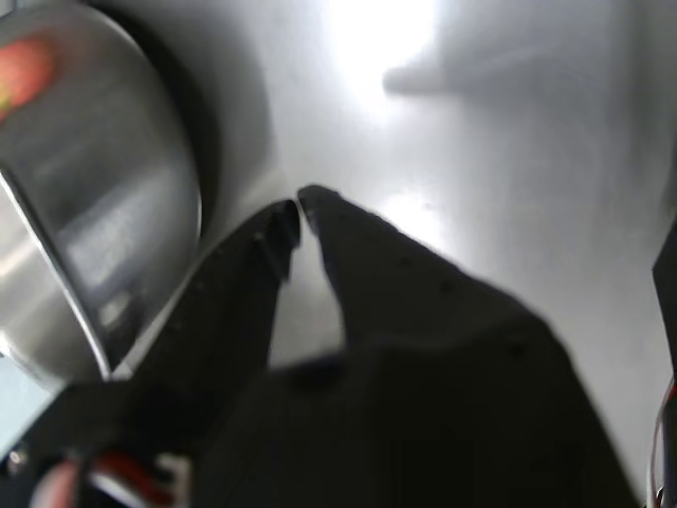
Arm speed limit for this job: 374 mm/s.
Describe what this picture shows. A dark robot gripper with two fingers is held over a shiny metal surface, with a round, silvery metal container on the left that has something red in it.
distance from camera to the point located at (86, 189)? ~13 centimeters
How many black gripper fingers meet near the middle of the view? There are two black gripper fingers.
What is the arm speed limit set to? 374 mm/s
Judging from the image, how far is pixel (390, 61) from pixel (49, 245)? ~13 centimeters
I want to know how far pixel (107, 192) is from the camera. ~14 centimeters
